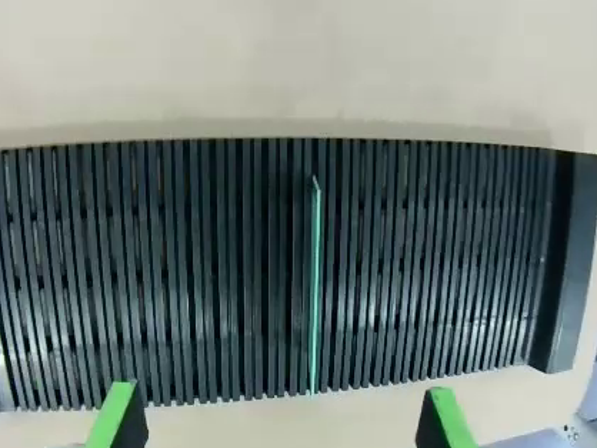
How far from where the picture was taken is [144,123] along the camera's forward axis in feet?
1.009

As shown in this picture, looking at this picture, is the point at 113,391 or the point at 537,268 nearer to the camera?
the point at 113,391

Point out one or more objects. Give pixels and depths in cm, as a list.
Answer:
- BCB (314,283): 31.8 cm
- long black ribbed plastic rack (102,270): 29.9 cm

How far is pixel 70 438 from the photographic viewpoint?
33.0 centimetres

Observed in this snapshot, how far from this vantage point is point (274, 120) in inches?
12.87

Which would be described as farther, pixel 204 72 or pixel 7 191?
pixel 204 72

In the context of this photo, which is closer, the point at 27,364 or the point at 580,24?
the point at 27,364

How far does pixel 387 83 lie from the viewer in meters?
0.340

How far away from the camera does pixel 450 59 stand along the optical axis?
34.7 cm

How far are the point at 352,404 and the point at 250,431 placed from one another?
0.082 m

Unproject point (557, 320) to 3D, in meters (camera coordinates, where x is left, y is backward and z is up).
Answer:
(-0.206, -0.363, -0.073)

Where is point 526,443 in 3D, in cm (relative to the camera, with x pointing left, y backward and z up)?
(-90.3, -173.3, -84.0)

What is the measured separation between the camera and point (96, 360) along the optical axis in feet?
1.013

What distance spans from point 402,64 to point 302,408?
0.263m

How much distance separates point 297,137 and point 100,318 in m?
0.173

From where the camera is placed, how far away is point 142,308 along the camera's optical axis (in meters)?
0.309

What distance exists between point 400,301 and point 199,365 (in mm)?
146

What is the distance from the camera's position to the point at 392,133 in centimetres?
34.8
